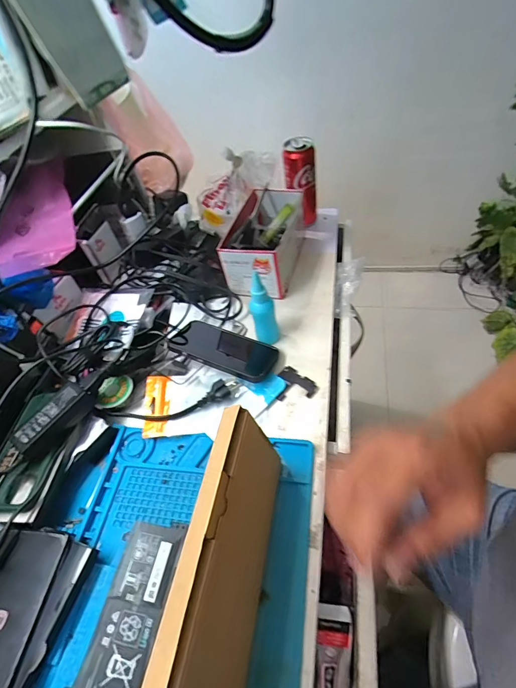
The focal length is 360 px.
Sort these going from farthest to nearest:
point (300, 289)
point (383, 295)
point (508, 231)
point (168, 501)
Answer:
point (383, 295) > point (508, 231) > point (300, 289) > point (168, 501)

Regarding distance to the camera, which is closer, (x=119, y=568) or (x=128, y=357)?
(x=119, y=568)

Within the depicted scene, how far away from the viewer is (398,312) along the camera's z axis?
58.60 inches

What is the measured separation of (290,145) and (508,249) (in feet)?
3.418

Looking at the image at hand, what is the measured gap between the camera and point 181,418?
0.463 meters

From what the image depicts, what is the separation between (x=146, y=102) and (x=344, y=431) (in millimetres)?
800

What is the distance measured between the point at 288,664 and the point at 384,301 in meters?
1.390

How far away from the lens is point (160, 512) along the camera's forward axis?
0.403m

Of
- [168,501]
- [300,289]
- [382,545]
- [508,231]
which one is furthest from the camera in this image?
[508,231]

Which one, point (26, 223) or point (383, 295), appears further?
point (383, 295)

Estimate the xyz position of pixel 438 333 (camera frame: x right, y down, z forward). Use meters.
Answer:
(0.739, -0.042, 1.472)

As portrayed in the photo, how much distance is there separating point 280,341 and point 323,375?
85 millimetres

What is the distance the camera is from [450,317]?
1.475 m

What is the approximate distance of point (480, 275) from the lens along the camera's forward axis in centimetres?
152.0

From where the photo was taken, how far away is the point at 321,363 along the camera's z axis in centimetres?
49.8

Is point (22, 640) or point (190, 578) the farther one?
point (22, 640)

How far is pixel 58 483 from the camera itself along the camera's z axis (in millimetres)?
414

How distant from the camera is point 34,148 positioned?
2.013ft

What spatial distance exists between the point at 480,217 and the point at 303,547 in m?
1.497

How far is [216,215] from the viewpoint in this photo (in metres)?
0.670

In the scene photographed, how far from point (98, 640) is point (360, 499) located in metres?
0.287

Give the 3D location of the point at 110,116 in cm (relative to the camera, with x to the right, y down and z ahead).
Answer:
(-28.2, -43.5, 68.7)

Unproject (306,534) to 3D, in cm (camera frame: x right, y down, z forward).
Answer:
(5.0, 19.6, 36.9)
